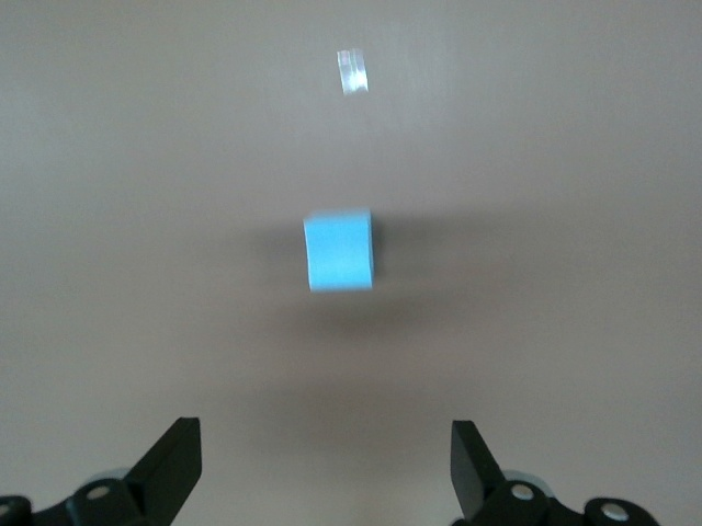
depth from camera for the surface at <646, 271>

42.5 centimetres

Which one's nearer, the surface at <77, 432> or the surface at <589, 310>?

The surface at <589, 310>

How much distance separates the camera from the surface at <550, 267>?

43.0 centimetres

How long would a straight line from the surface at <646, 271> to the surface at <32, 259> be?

65.1 centimetres

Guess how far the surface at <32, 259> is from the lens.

46.5 centimetres

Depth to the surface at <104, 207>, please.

44.2 centimetres

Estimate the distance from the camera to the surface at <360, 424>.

49.9 centimetres

